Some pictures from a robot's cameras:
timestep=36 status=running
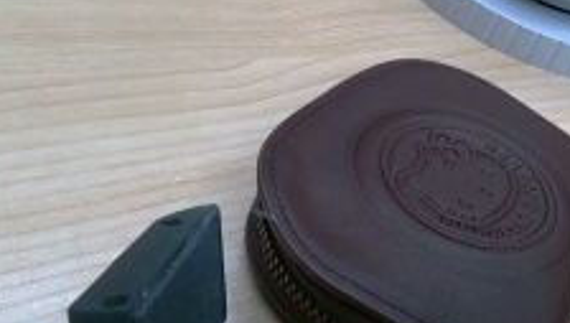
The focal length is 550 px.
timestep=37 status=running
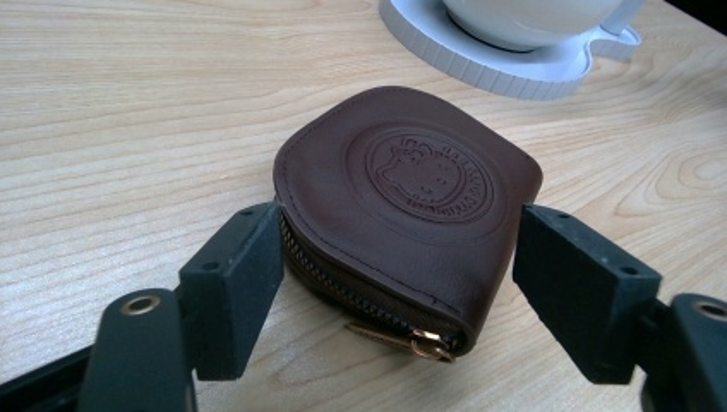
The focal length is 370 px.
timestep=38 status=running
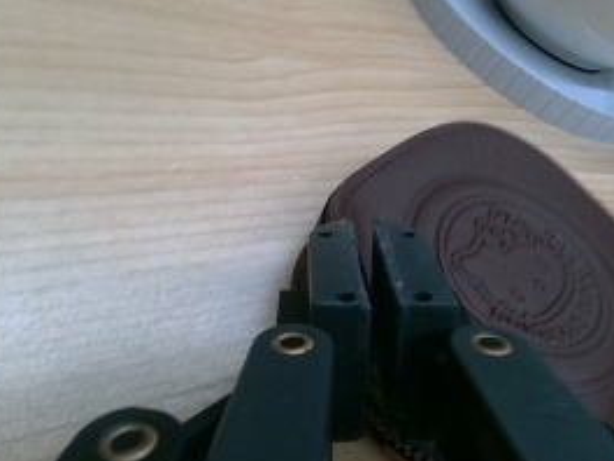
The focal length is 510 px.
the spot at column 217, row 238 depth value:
134 mm.
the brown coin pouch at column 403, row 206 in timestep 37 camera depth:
123 mm.
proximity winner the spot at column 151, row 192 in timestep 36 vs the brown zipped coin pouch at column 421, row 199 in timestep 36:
The brown zipped coin pouch at column 421, row 199 in timestep 36.
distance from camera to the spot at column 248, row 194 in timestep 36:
164 mm.
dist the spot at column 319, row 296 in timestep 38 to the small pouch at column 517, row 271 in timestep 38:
96 mm.
